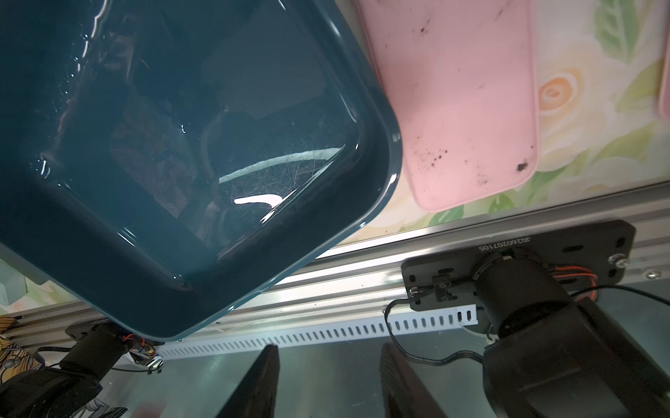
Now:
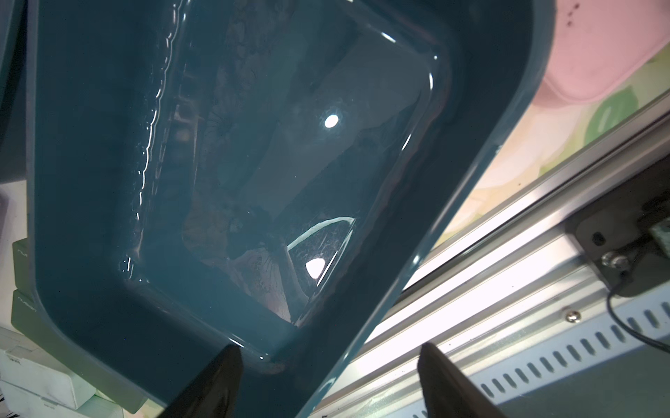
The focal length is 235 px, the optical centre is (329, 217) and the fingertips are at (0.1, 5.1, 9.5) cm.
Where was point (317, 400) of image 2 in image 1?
[214, 318]
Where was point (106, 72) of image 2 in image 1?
out of view
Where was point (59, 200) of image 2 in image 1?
out of view
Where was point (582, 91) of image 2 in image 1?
[426, 205]
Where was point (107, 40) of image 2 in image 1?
out of view
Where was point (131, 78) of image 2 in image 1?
out of view
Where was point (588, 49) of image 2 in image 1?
[436, 184]
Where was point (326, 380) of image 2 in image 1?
[226, 308]
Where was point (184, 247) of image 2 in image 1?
[110, 157]
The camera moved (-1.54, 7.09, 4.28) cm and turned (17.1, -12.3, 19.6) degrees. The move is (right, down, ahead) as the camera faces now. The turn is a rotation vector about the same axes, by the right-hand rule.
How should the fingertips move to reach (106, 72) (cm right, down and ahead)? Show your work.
Same point in image 1: out of view, so can't triangulate
Depth by eye ~ 16.4 cm
Right of the camera ~ -15.6 cm
Down from the camera ~ -9.4 cm
Offset = (right, down, depth) - fingertips = (-15.6, -9.4, 16.4) - (0.1, 5.1, 9.5) = (-15.7, -14.5, 6.9) cm
Between the fingers? no
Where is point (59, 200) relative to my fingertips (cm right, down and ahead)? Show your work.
Same point in image 1: out of view, so can't triangulate
Depth by eye ~ 17.3 cm
Right of the camera = (x - centre x) * depth / focal length = (59 - 329) * 17.3 / 235 = -19.9 cm
Down from the camera = (y - centre y) * depth / focal length = (200 - 217) * 17.3 / 235 = -1.3 cm
Offset = (right, down, depth) - fingertips = (-19.9, -1.3, 17.3) - (0.1, 5.1, 9.5) = (-20.0, -6.4, 7.8) cm
Between the fingers? no
